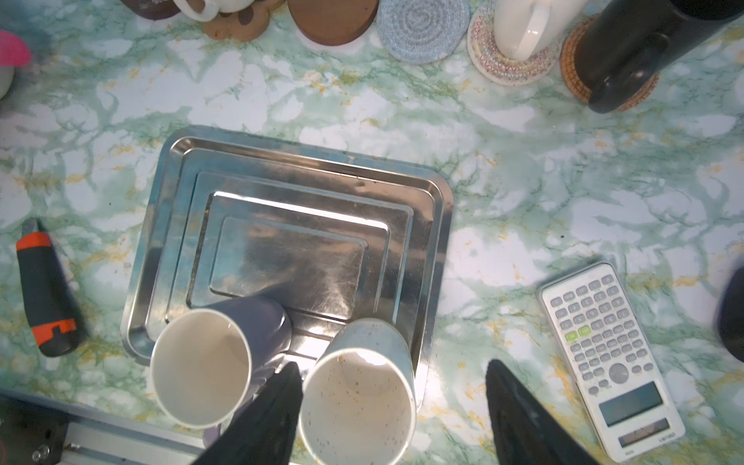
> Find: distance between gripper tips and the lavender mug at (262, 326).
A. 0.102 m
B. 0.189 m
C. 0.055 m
B.
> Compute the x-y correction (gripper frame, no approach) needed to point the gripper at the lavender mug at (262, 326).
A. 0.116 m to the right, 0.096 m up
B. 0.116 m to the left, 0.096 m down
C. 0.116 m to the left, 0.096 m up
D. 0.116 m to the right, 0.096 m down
B.
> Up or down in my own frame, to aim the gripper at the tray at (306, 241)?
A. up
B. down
B.
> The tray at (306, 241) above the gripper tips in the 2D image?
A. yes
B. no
A.
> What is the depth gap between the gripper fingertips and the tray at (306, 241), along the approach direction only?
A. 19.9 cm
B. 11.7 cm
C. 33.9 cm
A.
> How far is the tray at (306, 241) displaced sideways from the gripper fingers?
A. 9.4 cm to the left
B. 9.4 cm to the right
A.
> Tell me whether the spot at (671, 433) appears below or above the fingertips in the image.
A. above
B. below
B.
